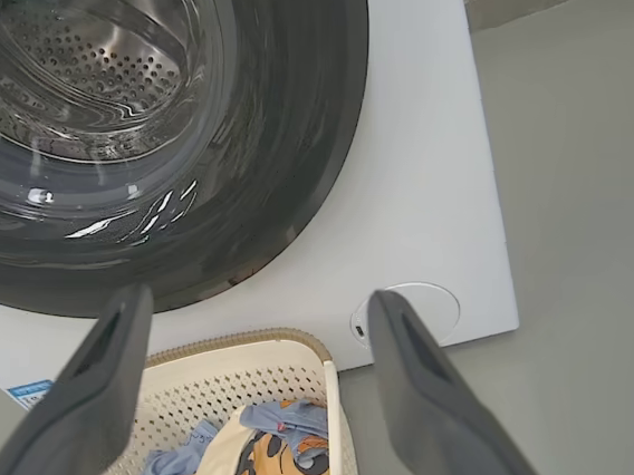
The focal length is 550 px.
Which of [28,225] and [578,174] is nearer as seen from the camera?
[28,225]

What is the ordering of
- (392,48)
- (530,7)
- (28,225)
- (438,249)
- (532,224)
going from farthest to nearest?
(530,7) → (532,224) → (438,249) → (28,225) → (392,48)

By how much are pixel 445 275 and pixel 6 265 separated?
386 mm

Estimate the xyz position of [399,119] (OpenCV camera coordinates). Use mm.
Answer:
(60, -88, 414)

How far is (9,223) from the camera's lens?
0.43m

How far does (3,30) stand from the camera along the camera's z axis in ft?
1.28

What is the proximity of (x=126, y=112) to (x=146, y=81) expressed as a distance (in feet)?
0.11

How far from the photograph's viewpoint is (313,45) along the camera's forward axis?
1.092ft

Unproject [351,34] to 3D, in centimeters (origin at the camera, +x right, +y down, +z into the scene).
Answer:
(2.0, -12.0, 32.2)

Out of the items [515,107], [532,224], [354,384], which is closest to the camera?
[354,384]

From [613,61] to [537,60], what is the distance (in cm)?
11.2

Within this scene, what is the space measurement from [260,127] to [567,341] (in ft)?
1.26

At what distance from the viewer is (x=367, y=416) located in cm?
57.8

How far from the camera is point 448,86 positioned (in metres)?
0.40

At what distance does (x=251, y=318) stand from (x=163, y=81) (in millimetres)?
242

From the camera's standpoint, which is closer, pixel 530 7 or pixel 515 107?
pixel 515 107

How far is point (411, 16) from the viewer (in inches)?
14.36

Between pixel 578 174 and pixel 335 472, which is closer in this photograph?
pixel 335 472

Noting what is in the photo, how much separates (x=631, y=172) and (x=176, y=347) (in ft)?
1.88

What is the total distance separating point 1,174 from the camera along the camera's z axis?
44.4 cm

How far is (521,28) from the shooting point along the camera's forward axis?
1055 millimetres

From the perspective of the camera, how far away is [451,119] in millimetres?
418

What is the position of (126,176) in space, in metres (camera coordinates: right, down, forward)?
(-0.164, -0.053, 0.460)
